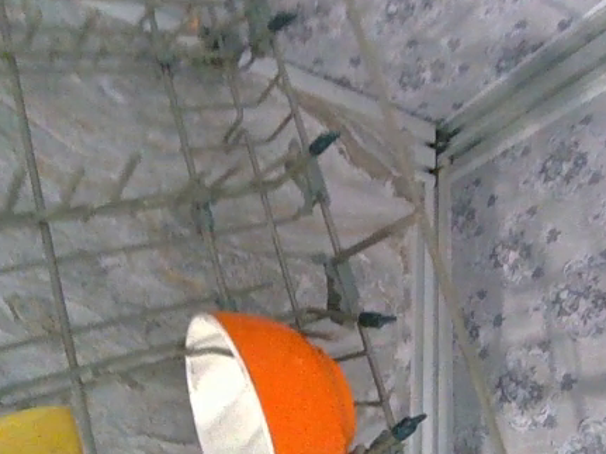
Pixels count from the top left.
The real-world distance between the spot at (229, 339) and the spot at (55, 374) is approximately 0.14 meters.
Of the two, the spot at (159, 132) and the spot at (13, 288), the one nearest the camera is the spot at (13, 288).
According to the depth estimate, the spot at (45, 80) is 0.37 meters from the camera.
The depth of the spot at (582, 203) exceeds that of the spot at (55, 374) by 0.10 meters.
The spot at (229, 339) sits 0.23 meters from the camera.
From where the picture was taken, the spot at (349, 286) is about 0.32 meters away.
